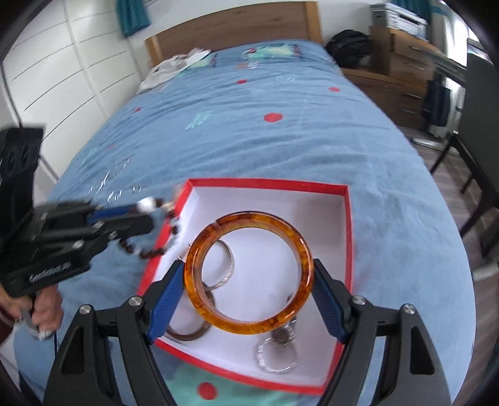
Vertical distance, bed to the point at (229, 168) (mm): 0
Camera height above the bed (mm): 193
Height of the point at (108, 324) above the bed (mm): 133
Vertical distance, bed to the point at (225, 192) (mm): 15
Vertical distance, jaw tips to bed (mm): 70
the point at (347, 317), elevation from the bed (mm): 111
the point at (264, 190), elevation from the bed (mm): 21
